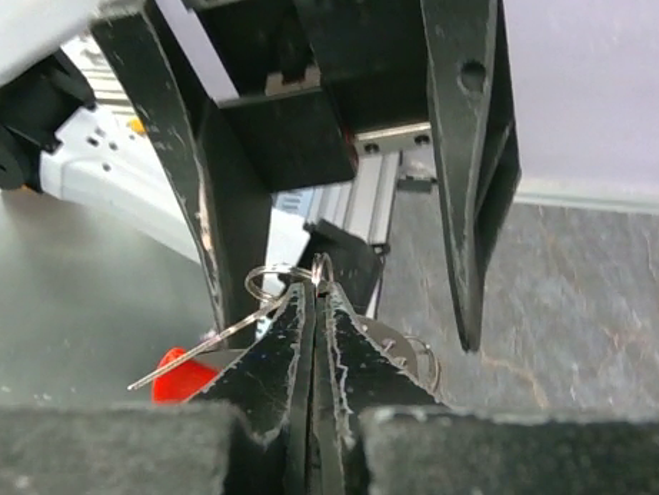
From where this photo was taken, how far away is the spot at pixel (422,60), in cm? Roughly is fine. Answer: about 20 cm
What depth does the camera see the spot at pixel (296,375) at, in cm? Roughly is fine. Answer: about 9 cm
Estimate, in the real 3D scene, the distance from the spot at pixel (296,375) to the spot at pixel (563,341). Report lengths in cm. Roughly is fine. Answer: about 53 cm
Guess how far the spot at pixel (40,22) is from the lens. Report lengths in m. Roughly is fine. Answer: about 0.33 m
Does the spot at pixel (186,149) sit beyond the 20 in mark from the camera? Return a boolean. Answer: false
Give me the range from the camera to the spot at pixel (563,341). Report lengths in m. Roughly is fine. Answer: about 0.57 m
